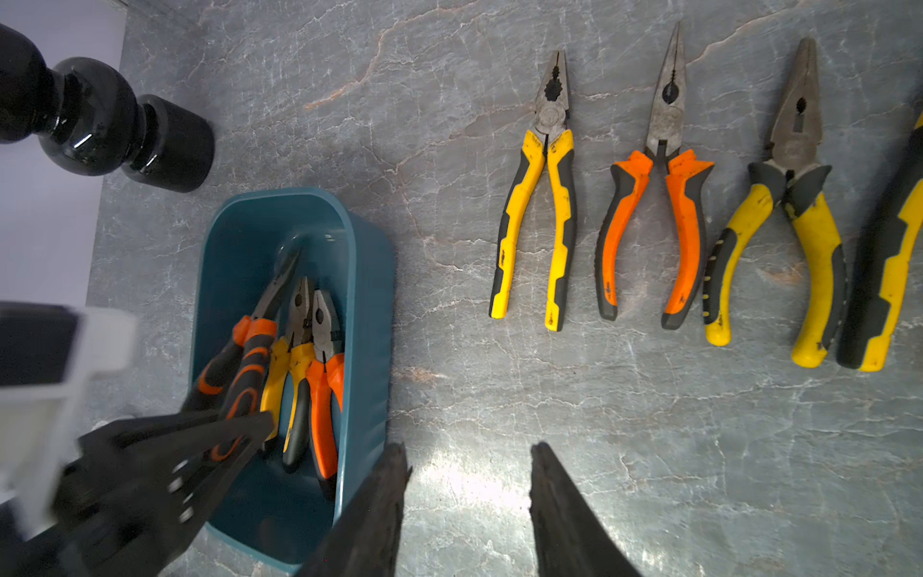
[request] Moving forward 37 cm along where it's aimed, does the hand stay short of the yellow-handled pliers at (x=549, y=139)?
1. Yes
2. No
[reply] 2
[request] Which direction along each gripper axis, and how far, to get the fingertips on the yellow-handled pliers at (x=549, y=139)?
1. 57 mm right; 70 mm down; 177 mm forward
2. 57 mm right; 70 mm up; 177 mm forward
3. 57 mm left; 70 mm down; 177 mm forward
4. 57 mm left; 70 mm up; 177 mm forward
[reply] 2
